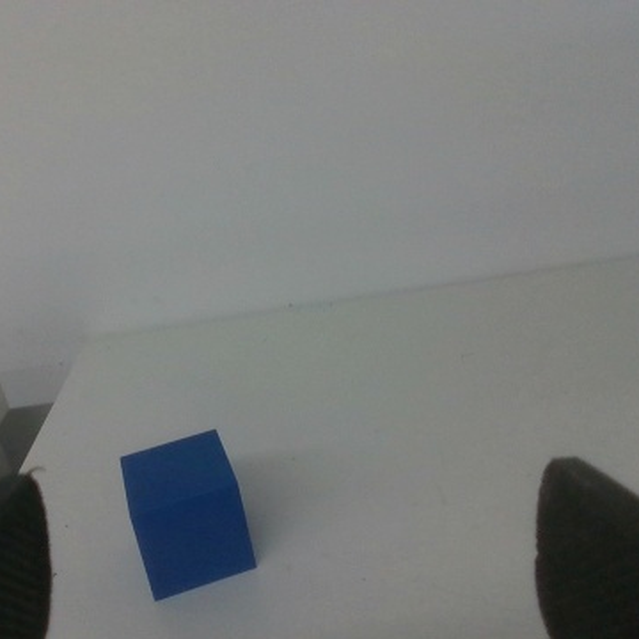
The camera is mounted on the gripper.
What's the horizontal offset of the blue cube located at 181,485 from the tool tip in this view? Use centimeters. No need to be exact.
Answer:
4 centimeters to the left
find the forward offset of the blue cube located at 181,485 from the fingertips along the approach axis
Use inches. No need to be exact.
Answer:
Approx. 8 inches
